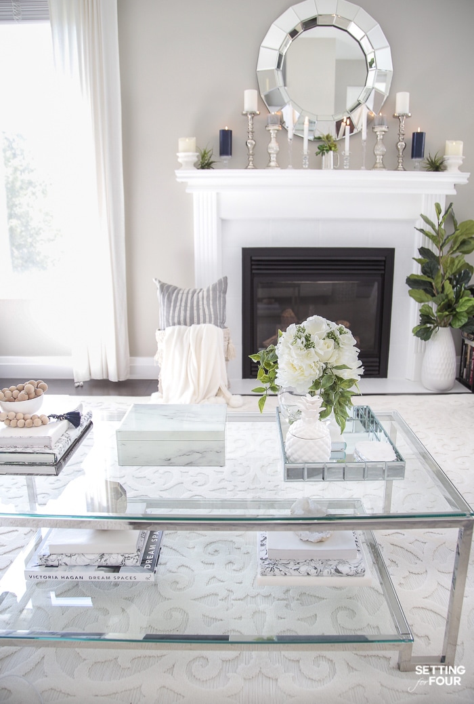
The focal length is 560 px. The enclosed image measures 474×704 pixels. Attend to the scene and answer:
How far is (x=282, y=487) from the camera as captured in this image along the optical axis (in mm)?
1678

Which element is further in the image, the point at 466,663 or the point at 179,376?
the point at 179,376

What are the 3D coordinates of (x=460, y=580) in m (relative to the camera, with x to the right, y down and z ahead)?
(0.59, 0.61, 1.50)

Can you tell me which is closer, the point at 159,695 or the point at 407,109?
the point at 159,695

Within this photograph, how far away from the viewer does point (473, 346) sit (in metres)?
3.79

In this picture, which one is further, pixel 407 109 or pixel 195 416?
pixel 407 109

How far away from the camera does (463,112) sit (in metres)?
3.64

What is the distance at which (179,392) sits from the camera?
328 cm

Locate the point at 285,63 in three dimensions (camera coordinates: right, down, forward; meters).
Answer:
(0.30, -1.81, 3.55)

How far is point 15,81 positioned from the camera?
3.77 metres

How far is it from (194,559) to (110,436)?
0.53m

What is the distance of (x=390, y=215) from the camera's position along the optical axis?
372cm

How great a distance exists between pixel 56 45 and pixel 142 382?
7.25 feet

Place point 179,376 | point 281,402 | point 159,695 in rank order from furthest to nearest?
point 179,376
point 281,402
point 159,695

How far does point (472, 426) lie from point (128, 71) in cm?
302

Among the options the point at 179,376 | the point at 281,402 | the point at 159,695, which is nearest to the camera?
the point at 159,695

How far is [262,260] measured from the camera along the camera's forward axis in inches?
149

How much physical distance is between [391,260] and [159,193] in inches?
63.8

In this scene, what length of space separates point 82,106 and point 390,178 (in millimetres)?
1988

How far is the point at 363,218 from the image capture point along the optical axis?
3.71 meters

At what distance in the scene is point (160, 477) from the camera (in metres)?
1.76

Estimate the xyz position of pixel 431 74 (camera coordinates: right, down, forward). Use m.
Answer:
(1.23, -1.76, 3.58)

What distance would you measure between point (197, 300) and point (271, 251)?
690 millimetres
